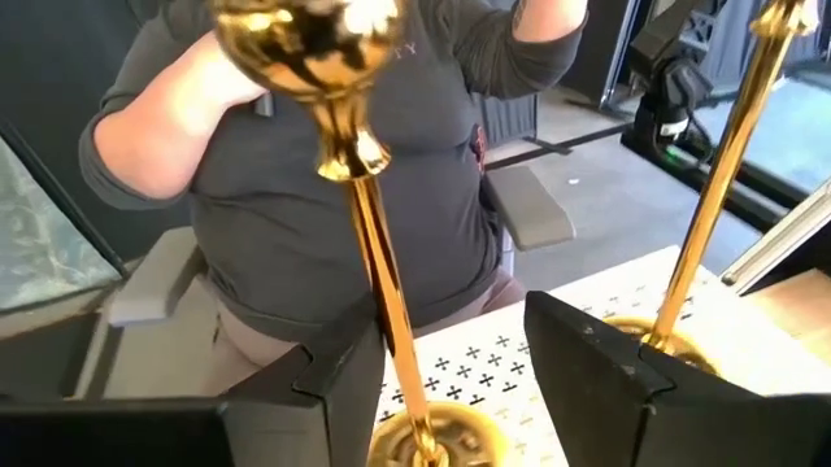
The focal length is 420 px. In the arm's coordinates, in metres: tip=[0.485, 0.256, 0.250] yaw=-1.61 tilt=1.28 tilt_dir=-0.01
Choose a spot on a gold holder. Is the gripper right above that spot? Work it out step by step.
Gold holder: at (401, 344)
Spot straight below the gripper: (468, 454)
Offset right in the image ~ -0.016 m
Offset up in the image ~ -0.013 m (measured in the arm's xy plane; from this camera angle, the point appears above the landing spot)
Image right, in the arm's axes = (cos(yaw), sin(yaw)) = (cos(-1.61), sin(-1.61)) = (-0.039, -0.999)
Image up, in the arm's axes = (-sin(yaw), cos(yaw)) = (0.999, -0.039)
Move = offset right * image right + offset up * image up = -0.016 * (-0.039, -0.999) + (-0.013) * (0.999, -0.039) = (-0.012, 0.016) m
New position = tip + move = (0.485, 0.256) + (-0.012, 0.016) = (0.473, 0.272) m
Length of the move = sqrt((-0.012)**2 + 0.016**2) = 0.02000 m
Lined up (within 0.02 m)? 0.02000 >= 0.02, so no
